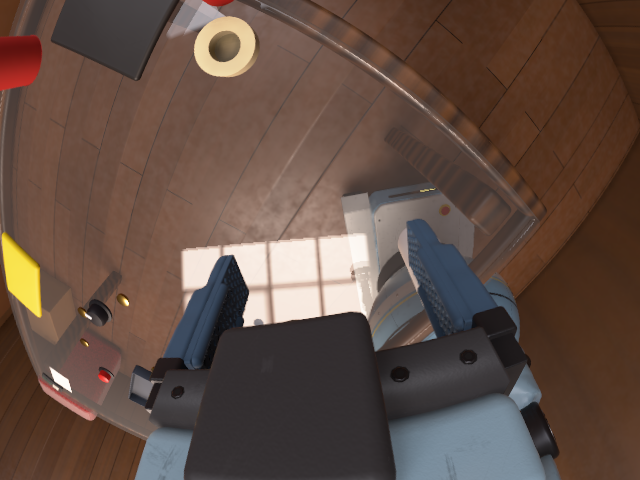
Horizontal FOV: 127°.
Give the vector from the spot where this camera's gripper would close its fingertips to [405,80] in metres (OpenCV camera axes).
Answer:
(0.101, -0.203, 0.142)

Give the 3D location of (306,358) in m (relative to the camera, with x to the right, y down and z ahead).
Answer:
(-0.002, 0.020, 0.047)

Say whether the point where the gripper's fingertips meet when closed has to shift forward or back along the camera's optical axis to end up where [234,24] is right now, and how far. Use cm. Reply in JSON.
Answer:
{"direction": "forward", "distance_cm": 7.2}

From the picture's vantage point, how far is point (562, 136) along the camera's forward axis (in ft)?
3.274

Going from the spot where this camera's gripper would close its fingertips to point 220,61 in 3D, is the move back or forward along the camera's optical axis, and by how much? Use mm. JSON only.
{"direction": "forward", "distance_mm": 107}

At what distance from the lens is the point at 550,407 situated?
93.6cm

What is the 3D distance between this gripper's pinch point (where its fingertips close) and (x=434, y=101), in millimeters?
278

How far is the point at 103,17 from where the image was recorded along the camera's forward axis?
0.209 meters

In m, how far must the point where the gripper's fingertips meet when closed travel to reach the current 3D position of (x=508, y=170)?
0.356

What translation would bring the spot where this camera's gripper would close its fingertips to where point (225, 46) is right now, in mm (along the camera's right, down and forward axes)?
(-106, -226, 100)

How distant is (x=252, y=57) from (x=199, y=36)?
6.6 cm

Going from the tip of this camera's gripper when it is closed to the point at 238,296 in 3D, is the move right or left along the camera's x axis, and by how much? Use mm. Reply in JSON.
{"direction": "left", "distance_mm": 45}

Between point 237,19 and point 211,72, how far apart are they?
0.210ft

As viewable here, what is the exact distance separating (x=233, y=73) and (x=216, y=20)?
6.5 centimetres

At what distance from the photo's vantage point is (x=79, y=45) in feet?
0.727

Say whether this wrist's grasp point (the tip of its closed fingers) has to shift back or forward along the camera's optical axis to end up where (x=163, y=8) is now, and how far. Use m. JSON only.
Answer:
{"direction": "forward", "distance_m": 0.060}

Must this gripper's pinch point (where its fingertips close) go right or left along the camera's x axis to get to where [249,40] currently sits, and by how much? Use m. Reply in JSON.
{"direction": "left", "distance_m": 0.074}

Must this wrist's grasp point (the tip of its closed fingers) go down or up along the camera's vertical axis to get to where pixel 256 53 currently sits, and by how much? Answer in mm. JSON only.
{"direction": "up", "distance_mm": 210}

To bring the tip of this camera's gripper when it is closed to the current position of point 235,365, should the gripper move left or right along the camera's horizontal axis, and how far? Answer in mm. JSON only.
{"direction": "left", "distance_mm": 17}

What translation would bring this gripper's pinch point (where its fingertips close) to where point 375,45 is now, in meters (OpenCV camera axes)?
(0.063, -0.238, 0.122)
